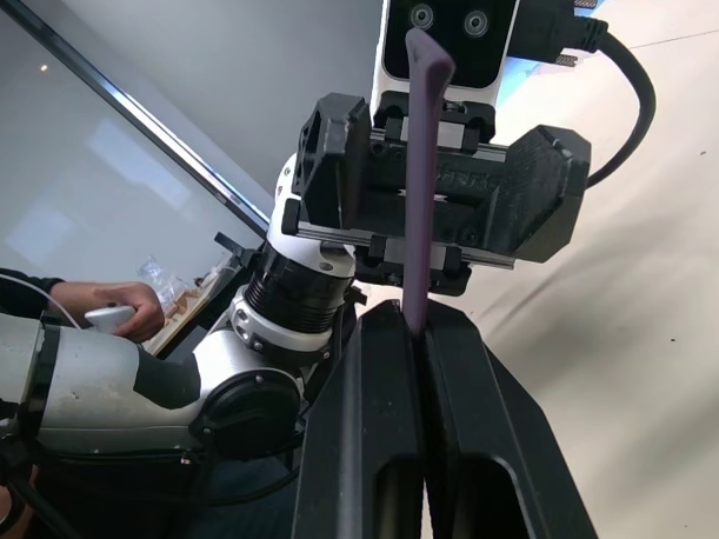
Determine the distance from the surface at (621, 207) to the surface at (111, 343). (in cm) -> 32.6cm
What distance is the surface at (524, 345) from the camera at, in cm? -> 27.5cm
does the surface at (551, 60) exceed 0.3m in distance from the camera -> No
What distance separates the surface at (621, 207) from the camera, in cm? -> 29.6cm
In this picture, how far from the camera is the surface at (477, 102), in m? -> 0.151m
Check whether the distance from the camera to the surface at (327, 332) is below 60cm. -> Yes
